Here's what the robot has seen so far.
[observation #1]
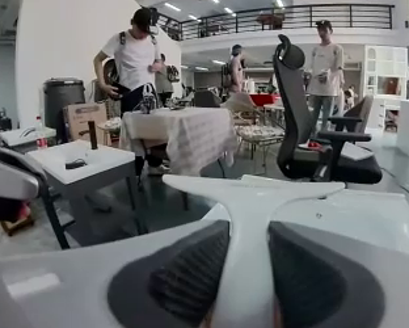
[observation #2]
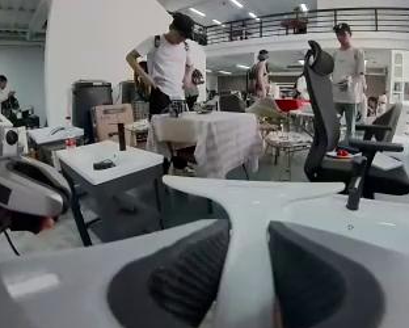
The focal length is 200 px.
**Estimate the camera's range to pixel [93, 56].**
291 cm

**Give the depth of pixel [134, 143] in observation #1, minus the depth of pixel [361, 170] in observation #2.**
112 cm

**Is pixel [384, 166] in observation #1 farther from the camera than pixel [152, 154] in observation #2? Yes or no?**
Yes

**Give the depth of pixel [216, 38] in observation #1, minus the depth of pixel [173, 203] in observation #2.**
440 cm

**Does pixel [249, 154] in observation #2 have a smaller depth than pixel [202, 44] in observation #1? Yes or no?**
Yes

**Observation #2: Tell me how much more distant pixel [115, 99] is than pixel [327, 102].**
246 cm

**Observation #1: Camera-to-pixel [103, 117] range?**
295 cm

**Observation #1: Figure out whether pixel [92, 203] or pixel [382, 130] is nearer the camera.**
Pixel [92, 203]

